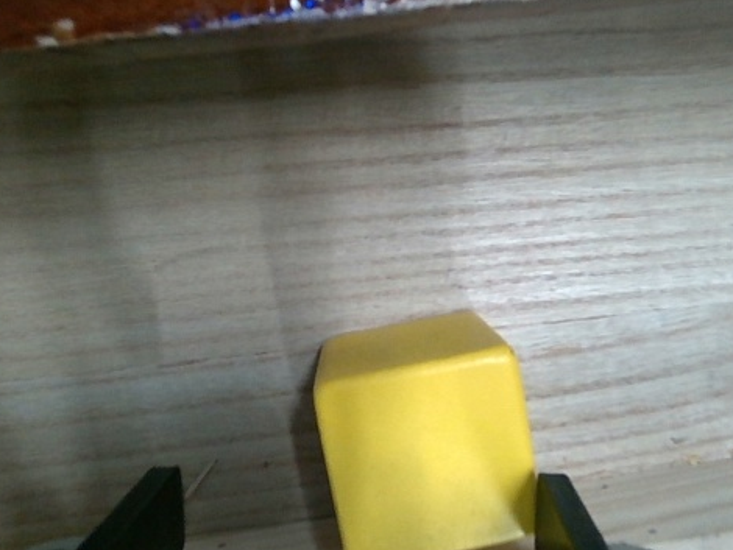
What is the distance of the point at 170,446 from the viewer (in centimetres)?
19.1

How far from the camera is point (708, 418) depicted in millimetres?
195

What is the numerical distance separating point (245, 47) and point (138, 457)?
0.421ft

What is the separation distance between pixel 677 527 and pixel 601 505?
0.88 inches

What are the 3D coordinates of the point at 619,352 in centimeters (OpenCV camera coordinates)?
(8.3, 2.5, 19.2)

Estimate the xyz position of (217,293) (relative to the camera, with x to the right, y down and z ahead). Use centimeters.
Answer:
(-4.5, 0.6, 18.6)

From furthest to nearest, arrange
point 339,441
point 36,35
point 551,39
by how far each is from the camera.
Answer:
point 551,39
point 339,441
point 36,35

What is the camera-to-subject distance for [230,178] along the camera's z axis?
0.181 metres

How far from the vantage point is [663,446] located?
196mm

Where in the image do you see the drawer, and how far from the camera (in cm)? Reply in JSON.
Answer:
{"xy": [526, 203], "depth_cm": 18.5}

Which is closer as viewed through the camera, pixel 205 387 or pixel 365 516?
pixel 365 516

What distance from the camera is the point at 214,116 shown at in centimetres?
17.9

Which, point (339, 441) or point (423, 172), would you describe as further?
point (423, 172)

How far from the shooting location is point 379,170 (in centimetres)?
18.2

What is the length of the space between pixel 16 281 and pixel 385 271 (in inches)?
4.31

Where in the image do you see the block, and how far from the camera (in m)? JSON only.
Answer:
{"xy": [420, 440], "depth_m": 0.143}

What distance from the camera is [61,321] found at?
7.31 inches

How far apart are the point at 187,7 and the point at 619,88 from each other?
0.139 meters

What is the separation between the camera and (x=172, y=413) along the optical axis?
0.190 m
